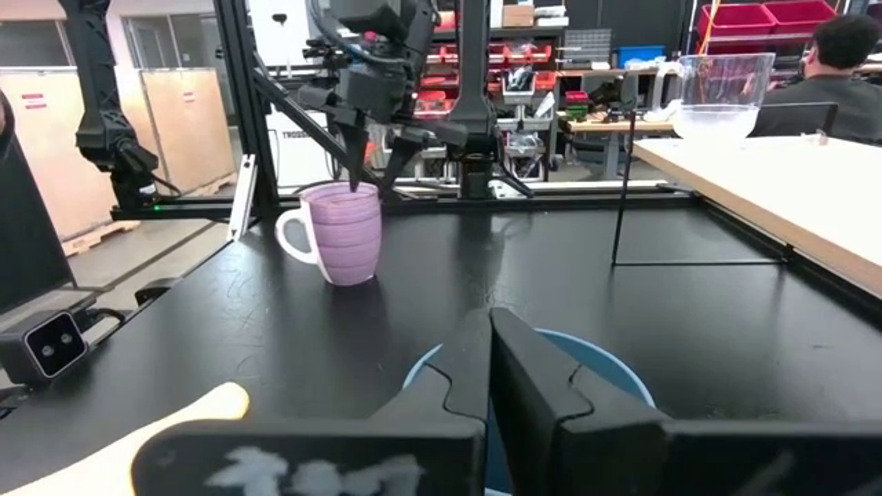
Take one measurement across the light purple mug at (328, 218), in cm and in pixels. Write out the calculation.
Actual size: about 11.2 cm
Endpoints: (328, 183), (328, 281)
Apparent size = 281 - 183 = 98 px
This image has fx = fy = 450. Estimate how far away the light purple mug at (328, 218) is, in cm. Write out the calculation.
Distance = focal length * actual size / apparent size = 450 * 11.2 / 98 = 51.4 cm
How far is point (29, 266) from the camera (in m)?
2.179
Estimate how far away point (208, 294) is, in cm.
50.3
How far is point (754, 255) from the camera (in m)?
0.553
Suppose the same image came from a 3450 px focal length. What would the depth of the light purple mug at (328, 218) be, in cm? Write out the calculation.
Distance = focal length * actual size / apparent size = 3450 * 11.2 / 98 = 394.3 cm
